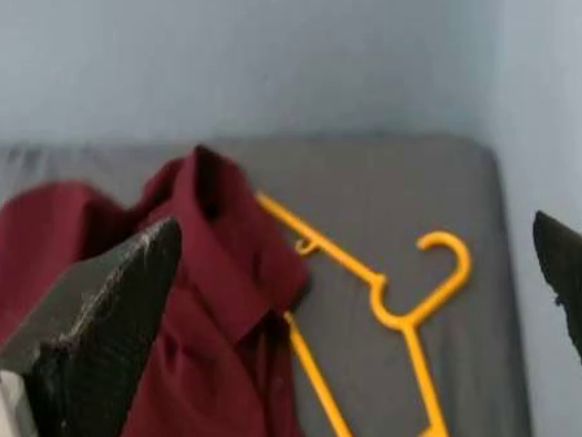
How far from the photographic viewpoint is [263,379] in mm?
398

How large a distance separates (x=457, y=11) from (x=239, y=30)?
28.1 cm

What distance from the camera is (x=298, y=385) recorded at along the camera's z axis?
1.322 feet

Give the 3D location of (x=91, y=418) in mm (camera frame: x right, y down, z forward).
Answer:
(-38, 29, 82)

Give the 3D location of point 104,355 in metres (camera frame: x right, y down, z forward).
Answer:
(-0.037, 0.021, 0.086)

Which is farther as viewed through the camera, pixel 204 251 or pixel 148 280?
pixel 204 251

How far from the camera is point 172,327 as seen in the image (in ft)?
1.320

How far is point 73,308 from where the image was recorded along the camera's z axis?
85mm

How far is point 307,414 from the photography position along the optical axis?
390 mm

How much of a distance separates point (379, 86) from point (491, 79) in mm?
141

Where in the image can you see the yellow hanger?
(405, 323)

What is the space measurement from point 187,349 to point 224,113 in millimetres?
327

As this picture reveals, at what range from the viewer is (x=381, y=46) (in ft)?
1.774

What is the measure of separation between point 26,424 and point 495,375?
1.306ft

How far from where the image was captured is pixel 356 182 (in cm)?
54.2

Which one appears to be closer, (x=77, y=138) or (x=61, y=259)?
(x=61, y=259)

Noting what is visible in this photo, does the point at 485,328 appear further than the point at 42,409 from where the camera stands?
Yes

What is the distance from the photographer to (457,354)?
0.397 metres
